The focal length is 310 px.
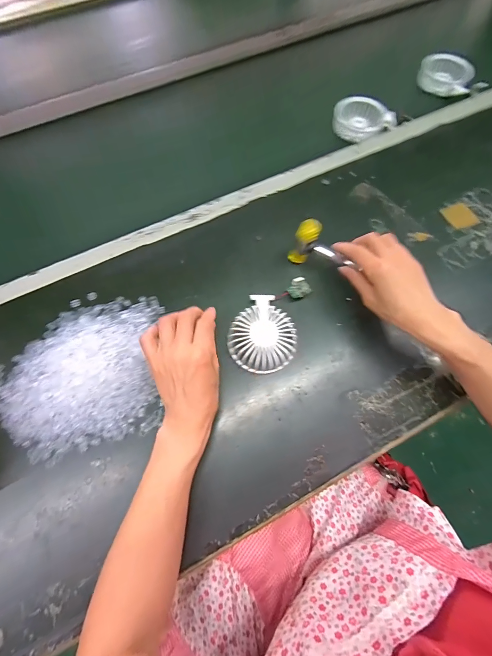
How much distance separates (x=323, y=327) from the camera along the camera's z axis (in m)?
0.418

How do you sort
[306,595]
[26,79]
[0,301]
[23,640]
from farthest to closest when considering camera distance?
[26,79]
[0,301]
[23,640]
[306,595]

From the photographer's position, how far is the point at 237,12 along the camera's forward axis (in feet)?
3.375

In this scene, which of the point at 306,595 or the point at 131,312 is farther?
the point at 131,312

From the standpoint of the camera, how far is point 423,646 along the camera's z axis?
0.187 m

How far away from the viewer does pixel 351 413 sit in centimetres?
38.2

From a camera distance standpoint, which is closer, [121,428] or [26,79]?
[121,428]

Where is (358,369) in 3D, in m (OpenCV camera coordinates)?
(0.147, 0.055, 0.400)

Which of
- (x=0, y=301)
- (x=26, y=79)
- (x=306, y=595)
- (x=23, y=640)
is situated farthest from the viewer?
(x=26, y=79)

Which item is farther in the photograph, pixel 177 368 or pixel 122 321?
pixel 122 321

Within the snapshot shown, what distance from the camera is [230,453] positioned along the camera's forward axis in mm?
370

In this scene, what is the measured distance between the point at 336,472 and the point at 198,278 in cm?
31.3

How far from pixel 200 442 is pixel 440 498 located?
1.038 meters

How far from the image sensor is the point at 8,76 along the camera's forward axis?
963mm

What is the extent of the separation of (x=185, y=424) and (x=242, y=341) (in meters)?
0.122

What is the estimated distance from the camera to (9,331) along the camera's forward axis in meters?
0.419

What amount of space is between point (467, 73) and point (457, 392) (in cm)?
63.5

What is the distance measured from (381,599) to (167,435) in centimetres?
22.8

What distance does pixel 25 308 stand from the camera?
430 millimetres

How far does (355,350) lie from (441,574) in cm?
23.8

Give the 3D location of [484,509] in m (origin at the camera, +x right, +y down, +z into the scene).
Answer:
(0.712, 0.542, 0.913)

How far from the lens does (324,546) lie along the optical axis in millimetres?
361

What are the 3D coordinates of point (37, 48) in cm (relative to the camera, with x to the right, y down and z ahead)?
(-67.0, -89.7, 98.0)
